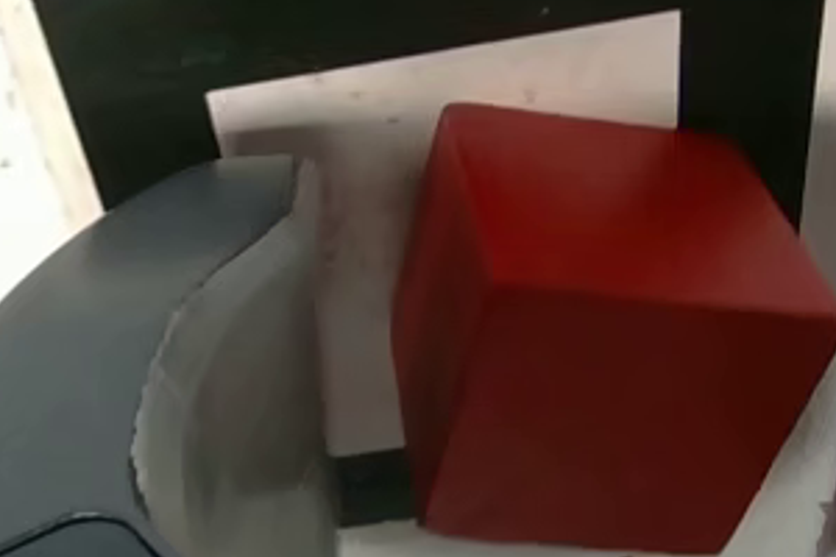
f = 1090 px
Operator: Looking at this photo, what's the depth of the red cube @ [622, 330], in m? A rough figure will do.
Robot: about 0.12m
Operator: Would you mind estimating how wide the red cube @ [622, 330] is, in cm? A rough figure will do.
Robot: about 6cm
